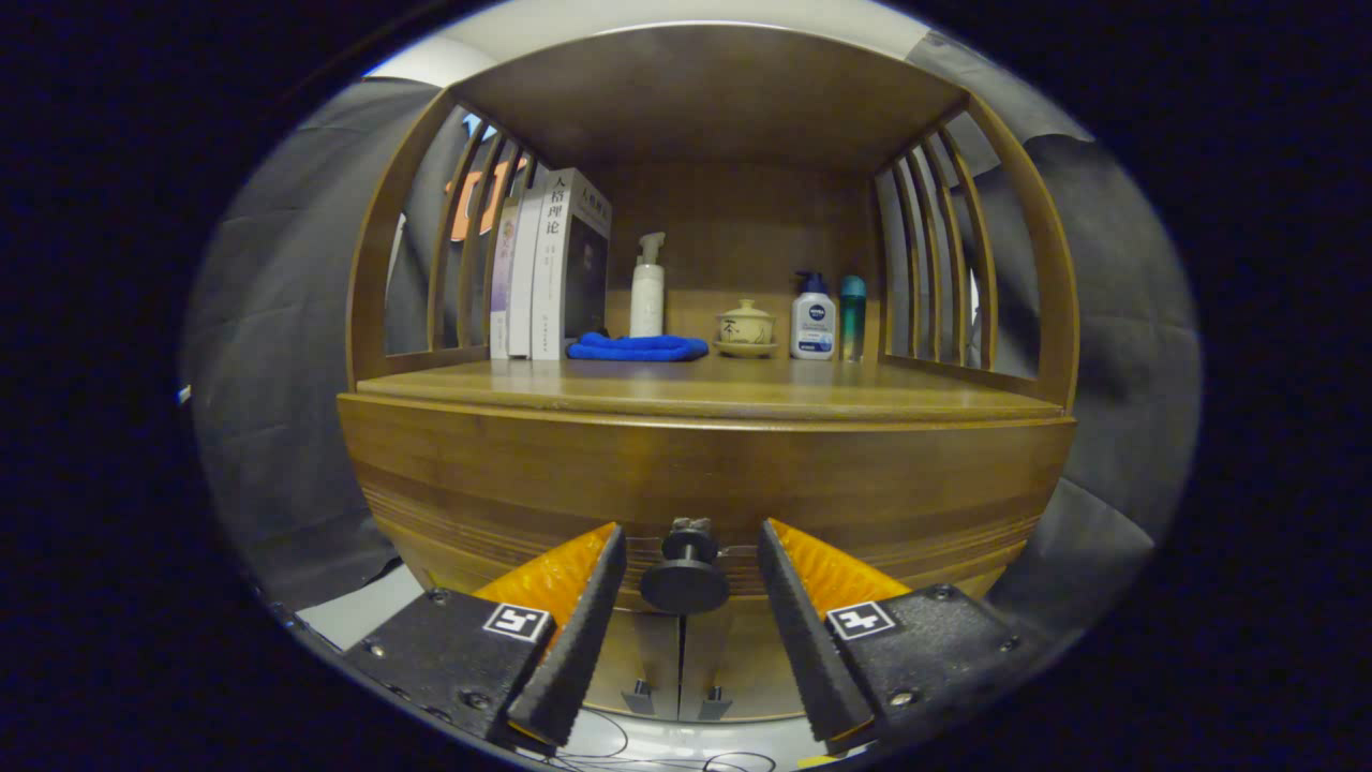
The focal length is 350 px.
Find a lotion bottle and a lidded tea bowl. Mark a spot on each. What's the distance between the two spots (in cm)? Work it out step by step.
Lotion bottle: pixel (814, 320), depth ≈ 44.3 cm
Lidded tea bowl: pixel (746, 325), depth ≈ 41.1 cm
Offset across the image ≈ 10.2 cm
Depth offset = 44.3 − 41.1 = 3.2 cm
Total distance = √(offset across the image² + depth offset²) = √(10.2² + 3.2²) = 10.7 cm
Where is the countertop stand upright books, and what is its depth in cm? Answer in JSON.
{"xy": [552, 267], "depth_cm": 32.7}
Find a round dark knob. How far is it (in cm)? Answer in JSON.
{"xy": [686, 574], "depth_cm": 11.3}
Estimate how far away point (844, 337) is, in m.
0.473
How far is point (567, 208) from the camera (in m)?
0.310
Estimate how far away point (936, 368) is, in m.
0.327
